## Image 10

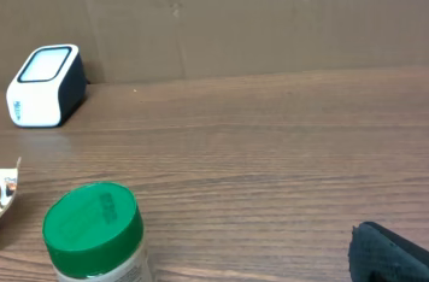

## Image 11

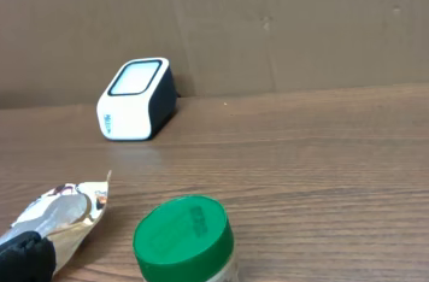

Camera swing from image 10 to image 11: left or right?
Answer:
Left.
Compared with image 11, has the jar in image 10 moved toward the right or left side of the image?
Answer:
Left.
